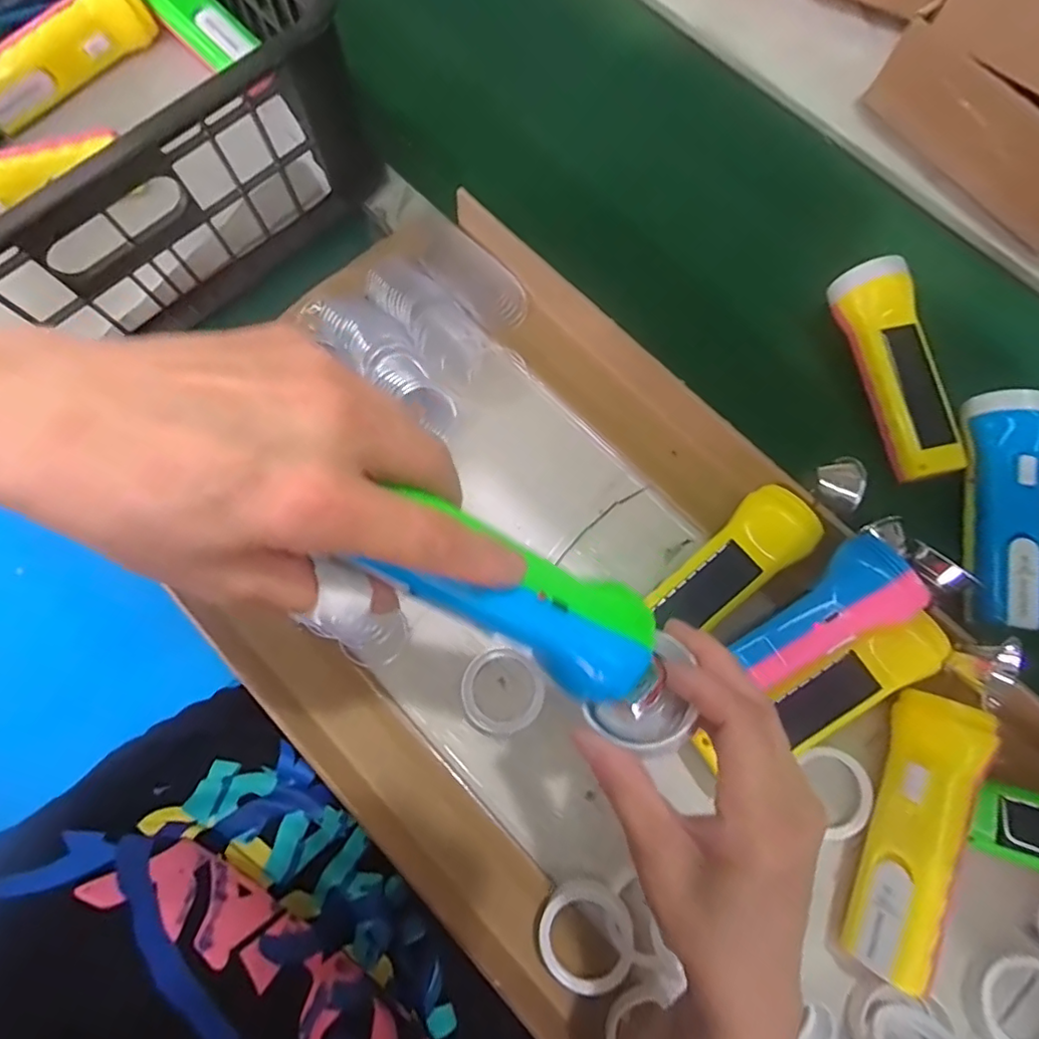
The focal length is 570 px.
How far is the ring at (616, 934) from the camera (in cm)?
33.3
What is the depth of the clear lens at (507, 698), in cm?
38.0
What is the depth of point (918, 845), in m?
0.311
